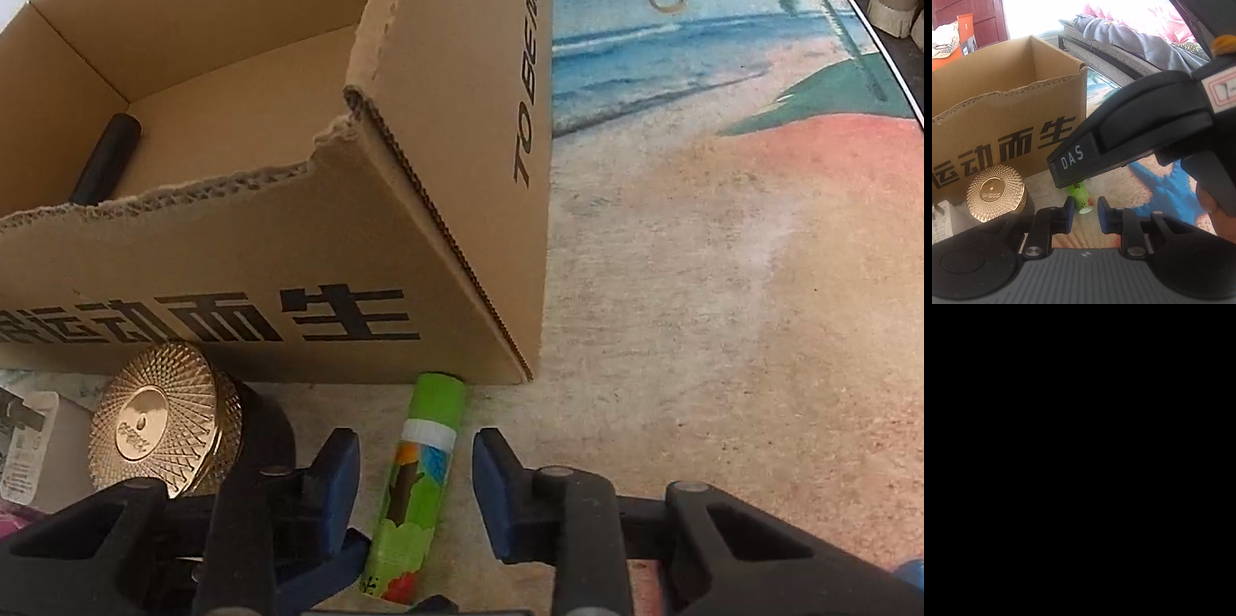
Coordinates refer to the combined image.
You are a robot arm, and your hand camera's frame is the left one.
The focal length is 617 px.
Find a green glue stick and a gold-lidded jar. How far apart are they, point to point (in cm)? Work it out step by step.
Green glue stick: at (412, 496), depth ≈ 15.4 cm
Gold-lidded jar: at (157, 421), depth ≈ 16.7 cm
Gap in the image plane ≈ 7.6 cm
Depth gap = 16.7 − 15.4 = 1.3 cm
Total distance = √(gap in the image plane² + depth gap²) = √(7.6² + 1.3²) = 7.7 cm
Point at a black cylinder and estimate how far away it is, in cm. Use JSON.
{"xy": [107, 159], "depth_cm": 33.0}
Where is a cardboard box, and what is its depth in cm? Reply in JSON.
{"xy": [239, 256], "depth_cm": 12.4}
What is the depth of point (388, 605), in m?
0.151
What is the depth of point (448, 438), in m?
0.166
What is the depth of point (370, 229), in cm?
10.9
